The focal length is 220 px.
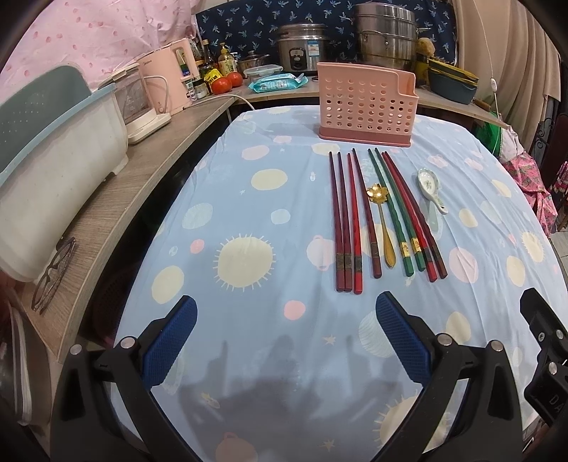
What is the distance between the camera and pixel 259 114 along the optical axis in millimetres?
501

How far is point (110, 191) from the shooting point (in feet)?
0.969

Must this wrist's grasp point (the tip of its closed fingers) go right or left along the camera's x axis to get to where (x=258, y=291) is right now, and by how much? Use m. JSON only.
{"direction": "left", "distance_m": 0.025}

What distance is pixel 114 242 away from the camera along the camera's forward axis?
8.77 inches

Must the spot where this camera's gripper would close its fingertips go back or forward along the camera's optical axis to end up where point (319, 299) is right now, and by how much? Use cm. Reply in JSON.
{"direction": "forward", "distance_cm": 6.2}

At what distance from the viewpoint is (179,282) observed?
8.55 inches

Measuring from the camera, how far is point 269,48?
90.2cm

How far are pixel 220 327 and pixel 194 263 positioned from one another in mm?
83

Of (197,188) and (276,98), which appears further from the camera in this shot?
(276,98)

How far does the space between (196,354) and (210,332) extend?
2.6cm

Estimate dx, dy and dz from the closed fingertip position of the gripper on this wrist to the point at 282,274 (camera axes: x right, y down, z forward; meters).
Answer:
(-0.002, 0.008, 0.083)

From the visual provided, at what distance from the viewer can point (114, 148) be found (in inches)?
11.81

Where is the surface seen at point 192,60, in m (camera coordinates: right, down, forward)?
(-0.287, -0.528, 0.482)

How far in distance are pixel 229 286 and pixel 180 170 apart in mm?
285

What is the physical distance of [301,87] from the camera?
0.630m

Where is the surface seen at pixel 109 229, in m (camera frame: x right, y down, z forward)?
(-0.237, -0.001, 0.225)

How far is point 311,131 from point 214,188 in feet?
0.740

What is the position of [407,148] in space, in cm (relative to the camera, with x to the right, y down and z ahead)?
(23.6, -16.0, 35.4)

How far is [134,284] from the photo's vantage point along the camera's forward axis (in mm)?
223

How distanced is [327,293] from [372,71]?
1.107 ft

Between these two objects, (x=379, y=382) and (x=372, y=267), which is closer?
(x=379, y=382)

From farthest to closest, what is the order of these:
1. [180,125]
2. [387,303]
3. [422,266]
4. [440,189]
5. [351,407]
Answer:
[180,125] > [440,189] > [422,266] > [351,407] > [387,303]

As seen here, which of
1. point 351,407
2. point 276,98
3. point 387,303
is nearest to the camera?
point 387,303

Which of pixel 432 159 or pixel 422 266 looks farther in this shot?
pixel 432 159

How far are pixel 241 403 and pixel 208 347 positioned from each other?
60 millimetres

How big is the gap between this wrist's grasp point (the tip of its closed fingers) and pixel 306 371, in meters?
0.086

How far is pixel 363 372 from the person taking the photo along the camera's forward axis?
14.5 cm
